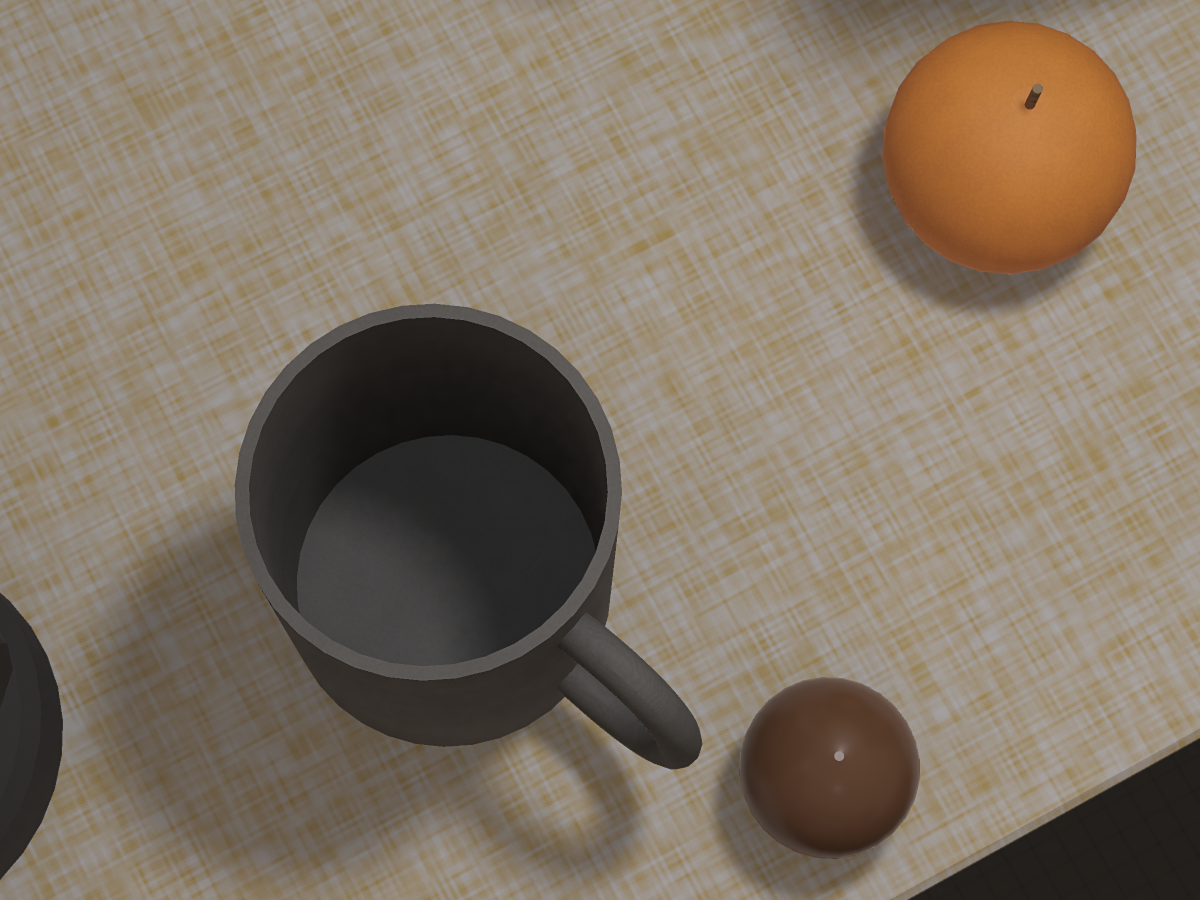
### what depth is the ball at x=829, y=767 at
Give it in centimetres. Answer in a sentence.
I'd estimate 57.7 cm.

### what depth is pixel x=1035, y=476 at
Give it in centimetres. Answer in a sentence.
I'd estimate 63.8 cm.

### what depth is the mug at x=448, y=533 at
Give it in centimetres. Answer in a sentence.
I'd estimate 62.8 cm.

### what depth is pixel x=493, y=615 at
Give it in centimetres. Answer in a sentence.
I'd estimate 62.3 cm.

